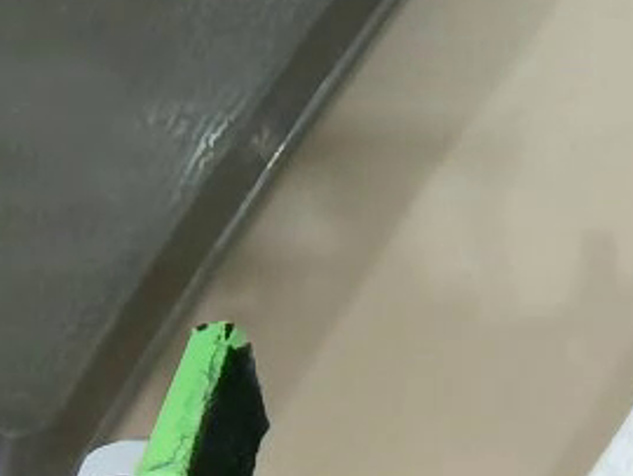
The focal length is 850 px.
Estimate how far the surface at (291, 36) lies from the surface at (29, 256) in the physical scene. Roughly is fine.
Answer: Somewhere around 10 centimetres.
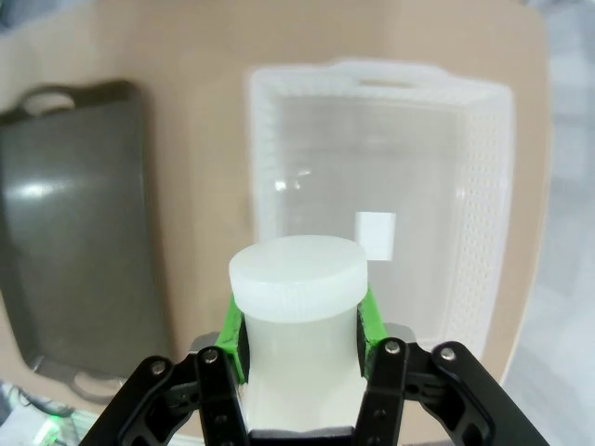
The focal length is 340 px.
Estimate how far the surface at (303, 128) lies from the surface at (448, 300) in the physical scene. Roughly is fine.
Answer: Somewhere around 24 centimetres.
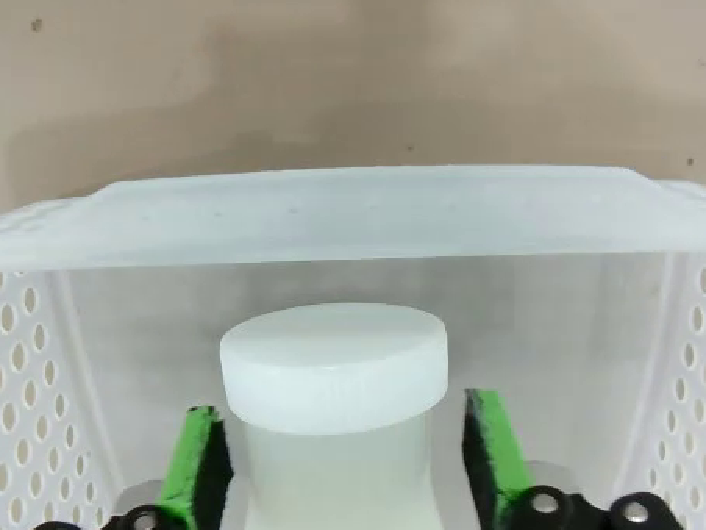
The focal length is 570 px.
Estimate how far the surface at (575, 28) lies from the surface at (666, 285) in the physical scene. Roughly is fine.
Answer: Somewhere around 8 centimetres.
